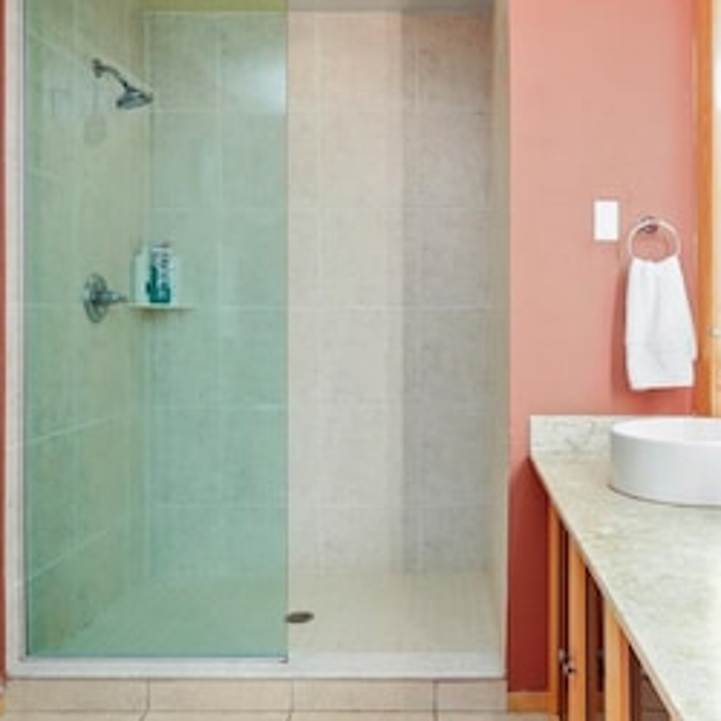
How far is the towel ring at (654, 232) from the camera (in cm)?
218.9
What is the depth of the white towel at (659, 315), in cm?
213.1
